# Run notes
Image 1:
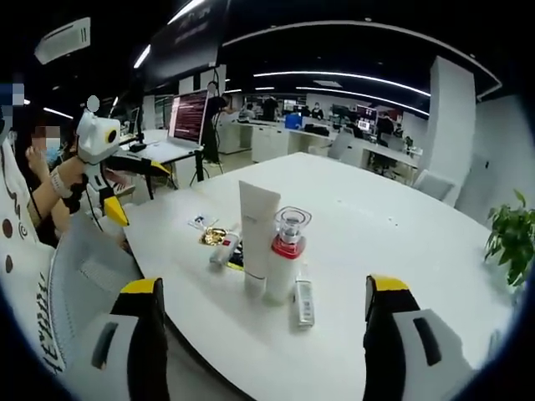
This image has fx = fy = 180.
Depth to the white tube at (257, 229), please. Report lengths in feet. Around 0.7 feet.
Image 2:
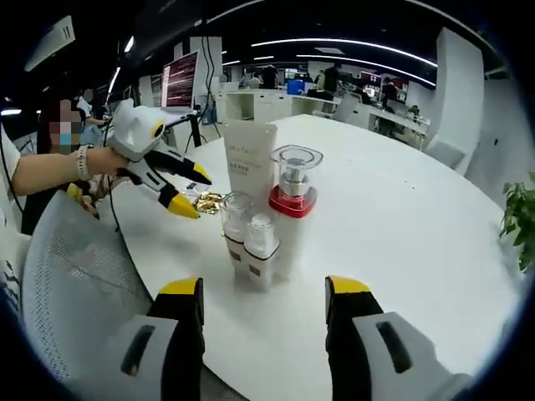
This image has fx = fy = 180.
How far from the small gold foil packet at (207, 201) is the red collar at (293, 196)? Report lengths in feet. ~0.8 feet
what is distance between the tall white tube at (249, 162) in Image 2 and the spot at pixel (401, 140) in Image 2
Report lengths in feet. It comes to 11.8 feet.
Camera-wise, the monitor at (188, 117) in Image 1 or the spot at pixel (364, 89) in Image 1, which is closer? The nearer one is the monitor at (188, 117) in Image 1.
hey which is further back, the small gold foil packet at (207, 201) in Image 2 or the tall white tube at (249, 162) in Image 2 That would be the small gold foil packet.
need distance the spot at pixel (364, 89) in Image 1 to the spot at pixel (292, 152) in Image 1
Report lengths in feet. Approximately 12.3 feet.
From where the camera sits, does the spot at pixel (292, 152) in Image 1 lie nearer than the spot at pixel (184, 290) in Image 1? no
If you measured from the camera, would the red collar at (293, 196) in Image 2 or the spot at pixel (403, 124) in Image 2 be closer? Should be the red collar at (293, 196) in Image 2.
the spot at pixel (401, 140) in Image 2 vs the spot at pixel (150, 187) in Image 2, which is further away The spot at pixel (401, 140) in Image 2 is the farther one.
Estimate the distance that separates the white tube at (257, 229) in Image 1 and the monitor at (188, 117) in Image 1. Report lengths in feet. It comes to 2.1 feet.
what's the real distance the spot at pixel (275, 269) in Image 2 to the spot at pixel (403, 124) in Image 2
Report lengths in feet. Close to 7.9 feet.
